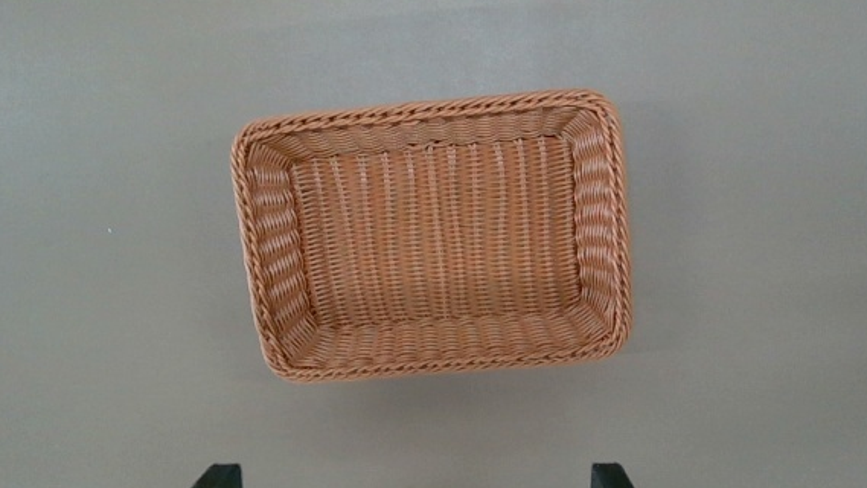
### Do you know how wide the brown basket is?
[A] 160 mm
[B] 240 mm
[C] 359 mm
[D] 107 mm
B

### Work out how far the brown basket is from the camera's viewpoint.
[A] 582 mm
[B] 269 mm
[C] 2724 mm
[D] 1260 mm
A

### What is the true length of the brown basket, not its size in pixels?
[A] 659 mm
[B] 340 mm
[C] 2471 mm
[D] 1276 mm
B

